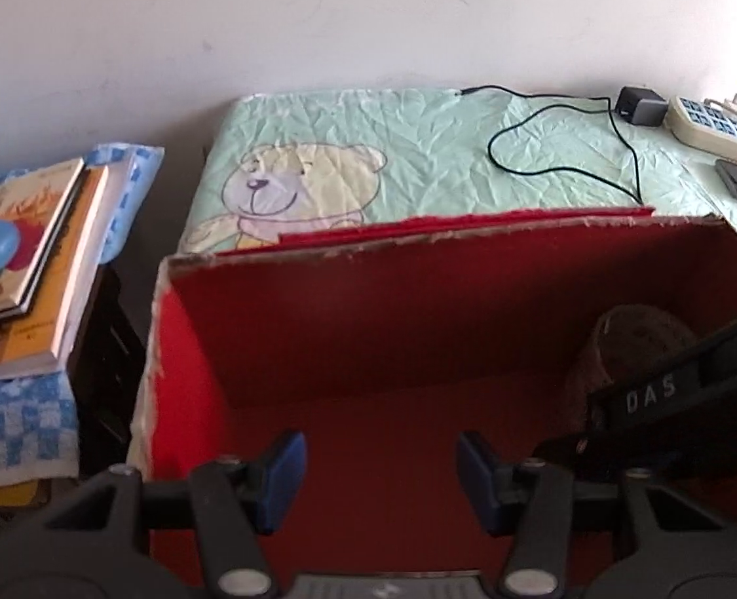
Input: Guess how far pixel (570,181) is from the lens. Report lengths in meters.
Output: Around 0.454 m.
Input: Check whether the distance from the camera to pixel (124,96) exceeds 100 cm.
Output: no
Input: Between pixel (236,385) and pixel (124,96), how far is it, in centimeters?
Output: That's roughly 48.1 cm.
